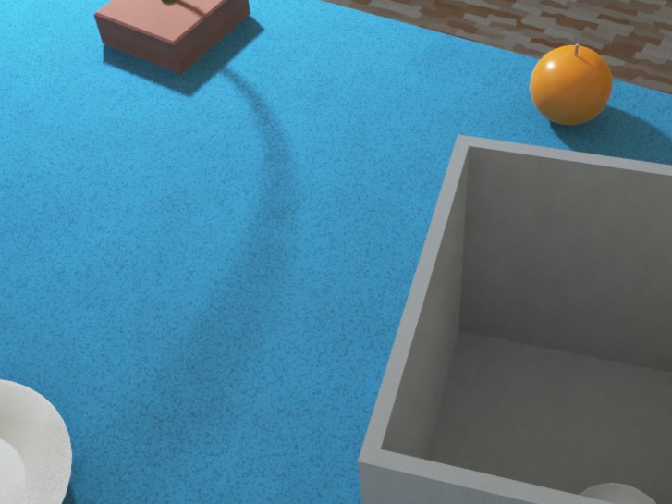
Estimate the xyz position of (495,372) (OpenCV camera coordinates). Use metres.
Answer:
(0.103, 0.077, 0.591)

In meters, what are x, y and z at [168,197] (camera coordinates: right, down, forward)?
(-0.131, -0.043, 0.719)

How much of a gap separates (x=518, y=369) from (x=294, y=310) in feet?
0.516

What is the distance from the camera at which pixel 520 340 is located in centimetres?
60.2

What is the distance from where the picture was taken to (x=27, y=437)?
1.889 ft

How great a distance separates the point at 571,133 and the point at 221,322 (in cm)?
32.0

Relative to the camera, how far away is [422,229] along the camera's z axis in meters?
0.679

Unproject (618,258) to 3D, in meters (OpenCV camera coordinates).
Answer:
(0.160, 0.004, 0.519)

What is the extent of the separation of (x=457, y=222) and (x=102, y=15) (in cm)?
47.4

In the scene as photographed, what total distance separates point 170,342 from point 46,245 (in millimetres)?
142

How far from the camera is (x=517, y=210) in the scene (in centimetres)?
51.4

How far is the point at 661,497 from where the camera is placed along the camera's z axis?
52.8 cm

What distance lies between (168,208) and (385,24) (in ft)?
0.931

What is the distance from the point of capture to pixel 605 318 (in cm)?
56.1

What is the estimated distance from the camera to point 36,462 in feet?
1.851

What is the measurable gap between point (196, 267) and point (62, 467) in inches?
7.02

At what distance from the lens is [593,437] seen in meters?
0.556

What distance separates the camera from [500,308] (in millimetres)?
583
